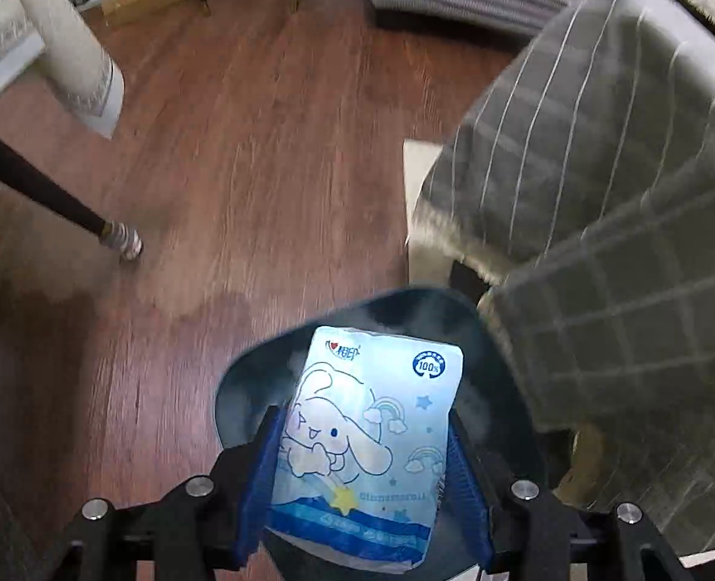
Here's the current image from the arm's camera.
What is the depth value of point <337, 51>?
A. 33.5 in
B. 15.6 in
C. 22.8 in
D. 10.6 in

A

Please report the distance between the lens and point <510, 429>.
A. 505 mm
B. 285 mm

B

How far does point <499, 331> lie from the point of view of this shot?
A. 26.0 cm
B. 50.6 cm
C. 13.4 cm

A

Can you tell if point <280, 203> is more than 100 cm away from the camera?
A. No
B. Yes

A

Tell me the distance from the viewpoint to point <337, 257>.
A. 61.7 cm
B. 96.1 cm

A

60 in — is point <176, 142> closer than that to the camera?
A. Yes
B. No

A

